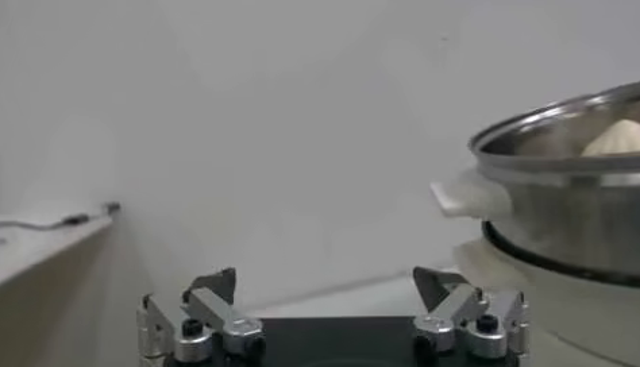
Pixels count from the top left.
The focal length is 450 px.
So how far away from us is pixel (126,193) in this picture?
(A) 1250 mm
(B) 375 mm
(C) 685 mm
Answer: C
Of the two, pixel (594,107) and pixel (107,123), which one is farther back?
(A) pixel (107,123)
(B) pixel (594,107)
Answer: A
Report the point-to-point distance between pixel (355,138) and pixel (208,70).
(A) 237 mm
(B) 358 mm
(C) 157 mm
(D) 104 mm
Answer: A
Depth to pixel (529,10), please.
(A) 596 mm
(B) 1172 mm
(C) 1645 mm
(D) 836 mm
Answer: A
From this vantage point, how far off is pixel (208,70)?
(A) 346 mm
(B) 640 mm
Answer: B
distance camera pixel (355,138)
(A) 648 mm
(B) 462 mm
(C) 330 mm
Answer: A
